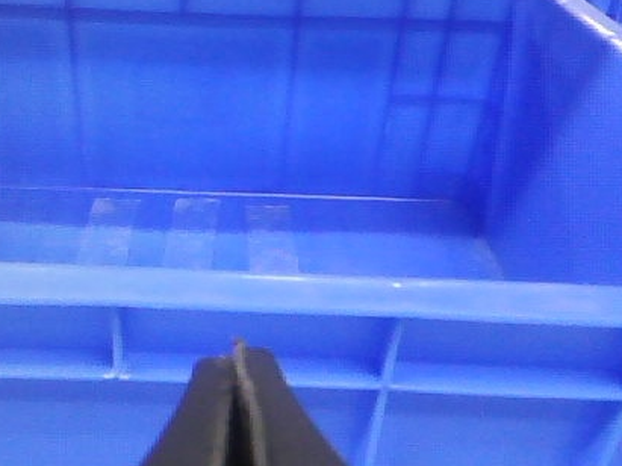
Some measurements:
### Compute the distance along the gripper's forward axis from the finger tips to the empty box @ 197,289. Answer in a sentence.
The gripper's remaining advance to be level with the empty box @ 197,289 is 51 millimeters.

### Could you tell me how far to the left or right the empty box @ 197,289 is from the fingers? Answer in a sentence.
The left-right offset of the empty box @ 197,289 with respect to the end effector is 8 millimeters to the left.

